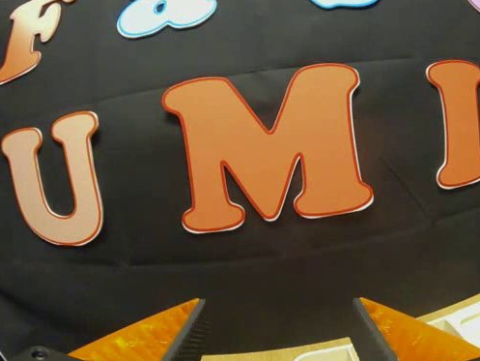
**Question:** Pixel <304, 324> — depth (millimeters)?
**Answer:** Around 616 millimeters.

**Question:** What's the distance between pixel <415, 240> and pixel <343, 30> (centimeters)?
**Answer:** Around 52.2 centimeters.

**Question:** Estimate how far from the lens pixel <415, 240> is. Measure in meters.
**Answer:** Around 0.572 meters.

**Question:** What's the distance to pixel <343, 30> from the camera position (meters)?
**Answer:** Around 0.523 meters.

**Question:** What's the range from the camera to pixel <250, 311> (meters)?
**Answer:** Around 0.613 meters.

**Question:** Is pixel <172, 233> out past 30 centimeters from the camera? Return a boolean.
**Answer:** True

